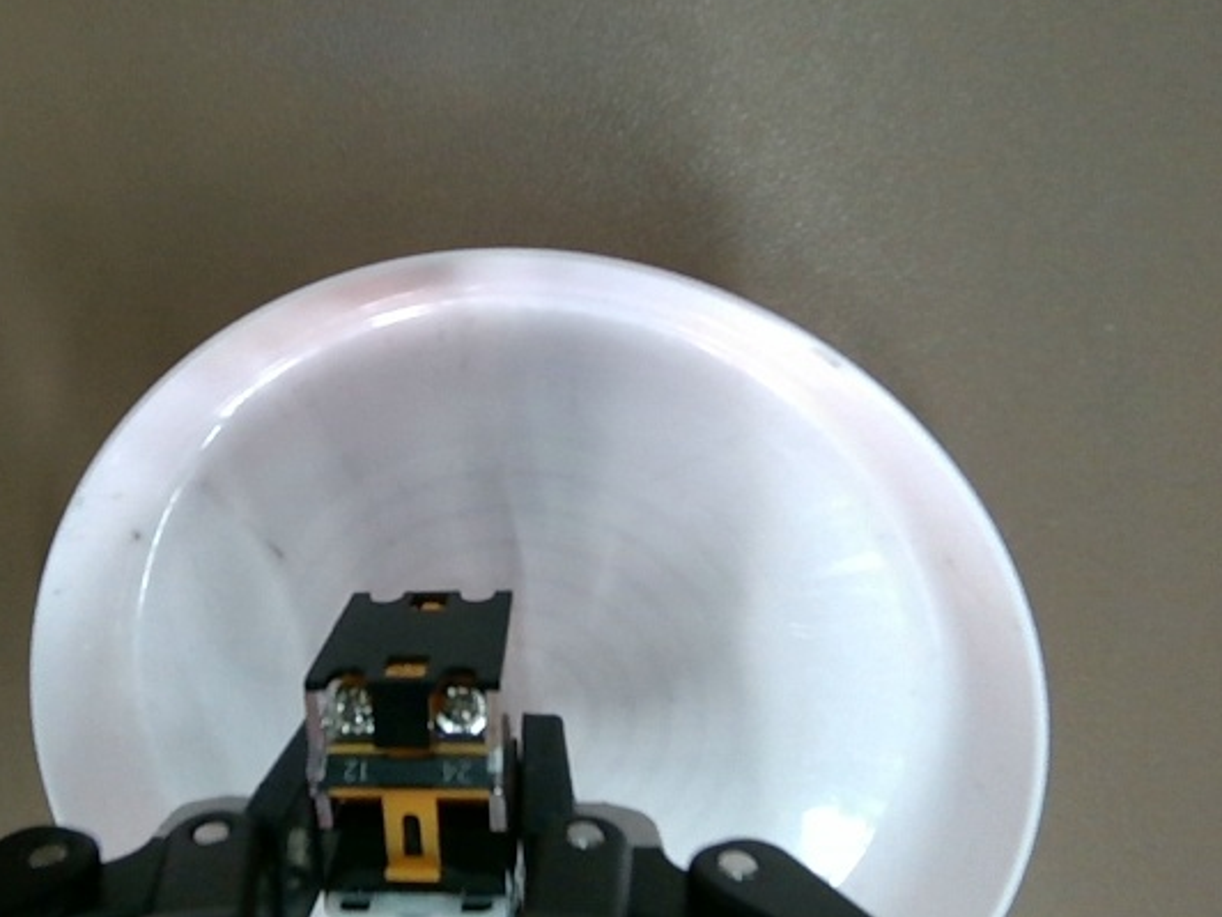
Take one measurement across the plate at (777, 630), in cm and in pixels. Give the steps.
Real size ≈ 17.1 cm
Opposite edges: (66, 515), (1037, 652)
Size in the image = sqrt((1037 - 66)^2 + (652 - 515)^2) = 981 px
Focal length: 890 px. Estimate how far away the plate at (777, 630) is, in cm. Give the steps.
Depth = focal length * real size / size in the image = 890 * 17.1 / 981 = 15.5 cm
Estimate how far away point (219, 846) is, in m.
0.114
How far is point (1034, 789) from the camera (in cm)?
15.1
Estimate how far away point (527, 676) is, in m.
0.176
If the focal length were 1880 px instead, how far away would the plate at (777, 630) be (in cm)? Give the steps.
Depth = focal length * real size / size in the image = 1880 * 17.1 / 981 = 32.8 cm
